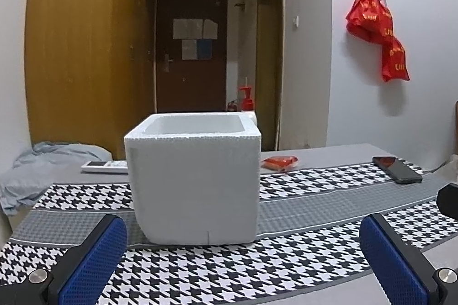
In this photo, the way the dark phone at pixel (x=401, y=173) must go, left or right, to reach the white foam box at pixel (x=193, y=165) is left.
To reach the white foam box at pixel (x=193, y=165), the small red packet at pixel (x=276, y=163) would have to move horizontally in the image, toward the left.
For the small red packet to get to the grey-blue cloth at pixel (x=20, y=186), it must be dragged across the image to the left.
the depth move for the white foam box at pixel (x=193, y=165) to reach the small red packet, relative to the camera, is farther
